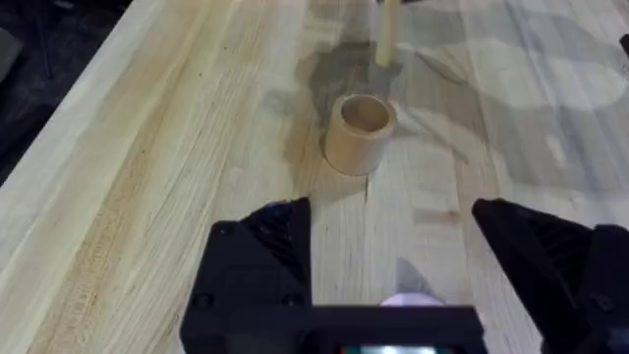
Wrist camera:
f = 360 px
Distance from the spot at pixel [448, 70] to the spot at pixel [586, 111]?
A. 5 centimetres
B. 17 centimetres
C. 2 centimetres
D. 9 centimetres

B. 17 centimetres

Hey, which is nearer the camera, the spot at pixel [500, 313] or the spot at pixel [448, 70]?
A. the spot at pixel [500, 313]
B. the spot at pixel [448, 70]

A. the spot at pixel [500, 313]

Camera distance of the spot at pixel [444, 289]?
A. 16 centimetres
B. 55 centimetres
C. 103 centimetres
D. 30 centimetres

D. 30 centimetres

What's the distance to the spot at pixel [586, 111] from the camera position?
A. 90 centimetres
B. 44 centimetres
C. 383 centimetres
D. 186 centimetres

B. 44 centimetres

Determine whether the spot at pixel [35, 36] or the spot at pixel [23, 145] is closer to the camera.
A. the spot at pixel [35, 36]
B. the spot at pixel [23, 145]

B. the spot at pixel [23, 145]

